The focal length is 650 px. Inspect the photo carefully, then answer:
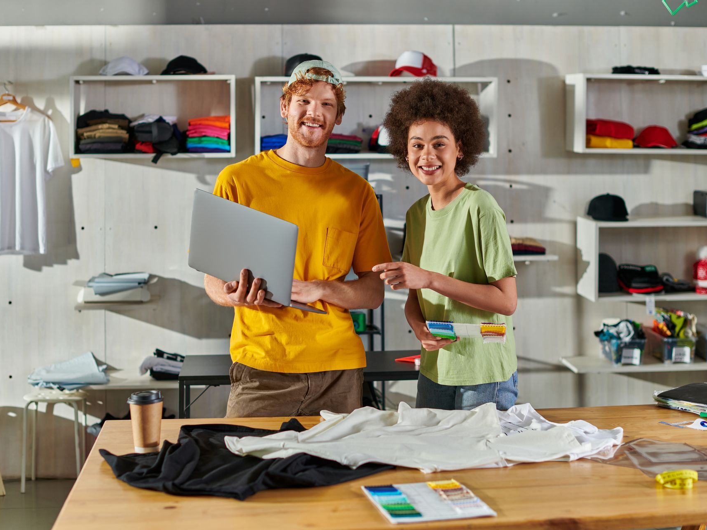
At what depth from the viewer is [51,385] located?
3461 mm

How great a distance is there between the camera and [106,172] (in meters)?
3.70

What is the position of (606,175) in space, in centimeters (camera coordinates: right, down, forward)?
(152, -54, 395)

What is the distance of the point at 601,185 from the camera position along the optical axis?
156 inches

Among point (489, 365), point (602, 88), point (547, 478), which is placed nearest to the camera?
point (547, 478)

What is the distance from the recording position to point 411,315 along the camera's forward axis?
1.99 metres

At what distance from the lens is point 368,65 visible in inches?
148

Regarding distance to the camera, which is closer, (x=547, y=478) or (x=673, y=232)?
(x=547, y=478)

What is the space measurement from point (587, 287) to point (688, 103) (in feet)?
4.29

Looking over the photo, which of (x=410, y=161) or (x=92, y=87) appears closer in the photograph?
(x=410, y=161)

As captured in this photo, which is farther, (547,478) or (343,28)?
(343,28)

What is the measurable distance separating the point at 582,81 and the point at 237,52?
1950 mm

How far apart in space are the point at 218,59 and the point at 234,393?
2483mm

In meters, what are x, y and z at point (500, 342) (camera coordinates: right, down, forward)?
(0.41, 0.21, 1.81)

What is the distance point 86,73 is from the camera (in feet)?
12.0

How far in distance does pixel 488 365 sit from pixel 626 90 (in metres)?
2.83

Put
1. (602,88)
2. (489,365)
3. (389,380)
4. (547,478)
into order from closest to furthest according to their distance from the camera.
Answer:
(547,478) → (489,365) → (389,380) → (602,88)

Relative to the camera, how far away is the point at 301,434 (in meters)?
1.40

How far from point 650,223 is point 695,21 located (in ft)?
4.40

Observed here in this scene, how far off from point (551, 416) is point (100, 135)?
2767 millimetres

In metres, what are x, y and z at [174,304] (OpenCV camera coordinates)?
(-1.04, 0.23, 3.78)

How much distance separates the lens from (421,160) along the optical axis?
191 cm

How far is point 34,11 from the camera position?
3.67 metres
